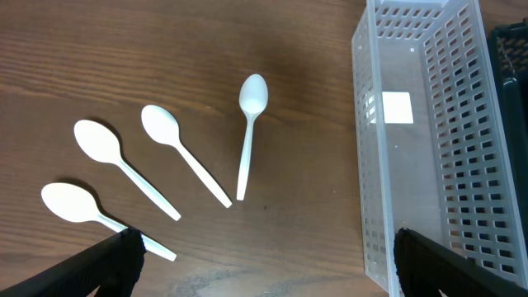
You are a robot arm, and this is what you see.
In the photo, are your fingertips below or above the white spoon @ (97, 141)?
below
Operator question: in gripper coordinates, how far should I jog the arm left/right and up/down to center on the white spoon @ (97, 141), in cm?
left 21 cm; down 6 cm
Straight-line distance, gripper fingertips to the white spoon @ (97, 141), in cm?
31 cm
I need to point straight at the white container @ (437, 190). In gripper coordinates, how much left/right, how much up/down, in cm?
right 22 cm; down 13 cm
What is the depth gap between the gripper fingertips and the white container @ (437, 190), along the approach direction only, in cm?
21 cm
